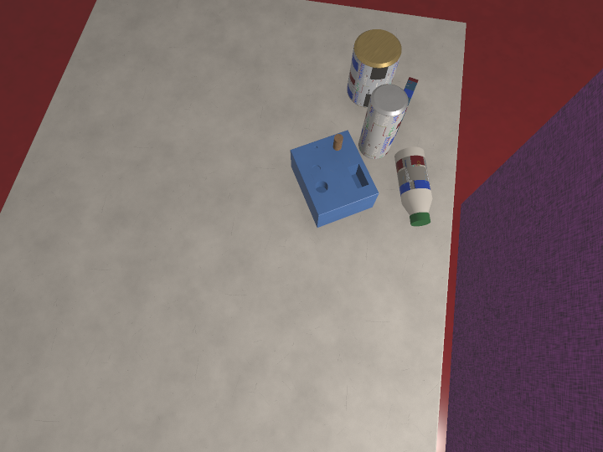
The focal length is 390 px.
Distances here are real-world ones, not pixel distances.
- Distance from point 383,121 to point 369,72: 10.6 cm
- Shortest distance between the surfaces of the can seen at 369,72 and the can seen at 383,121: 4.8 cm
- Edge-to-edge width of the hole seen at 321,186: 1.9 cm
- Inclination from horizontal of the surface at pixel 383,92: 0°
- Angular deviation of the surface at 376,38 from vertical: 90°
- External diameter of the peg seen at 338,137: 1.3 cm
